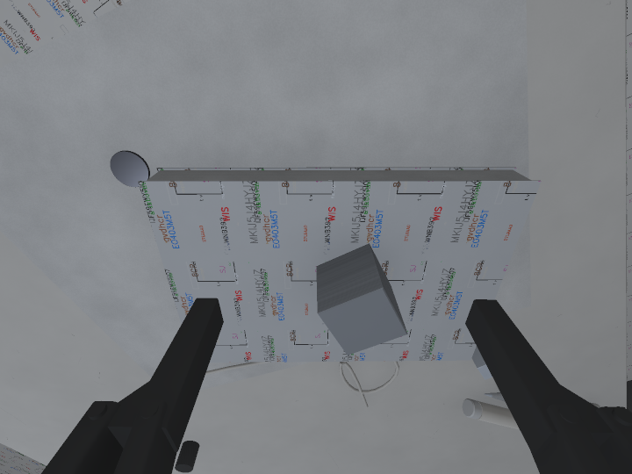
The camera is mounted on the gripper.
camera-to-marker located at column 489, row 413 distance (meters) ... 0.320
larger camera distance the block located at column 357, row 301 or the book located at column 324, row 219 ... book
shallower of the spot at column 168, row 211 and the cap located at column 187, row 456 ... spot at column 168, row 211
